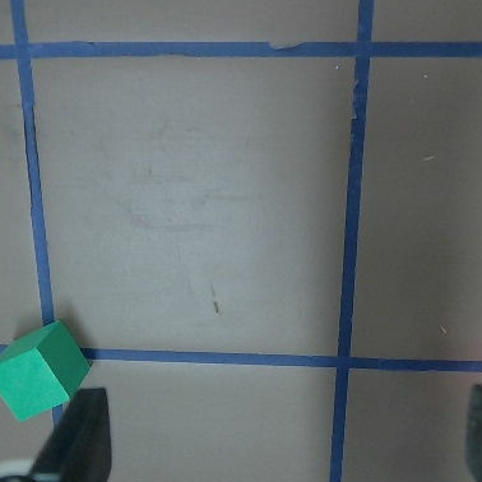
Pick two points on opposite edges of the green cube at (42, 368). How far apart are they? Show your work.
True size ≈ 6.7 cm
Endpoints: (2, 396), (78, 345)
Size in pixels = √((78 − 2)² + (396 − 345)²) = 92 px
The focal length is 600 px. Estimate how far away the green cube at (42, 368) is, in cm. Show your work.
Depth = focal length × true size ÷ size in pixels = 600 × 6.7 ÷ 92 = 43.7 cm
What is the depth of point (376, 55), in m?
0.407
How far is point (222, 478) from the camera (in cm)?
52.1
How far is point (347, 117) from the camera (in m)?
0.421
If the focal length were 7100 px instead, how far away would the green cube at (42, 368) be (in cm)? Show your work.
Depth = focal length × true size ÷ size in pixels = 7100 × 6.7 ÷ 92 = 517.1 cm
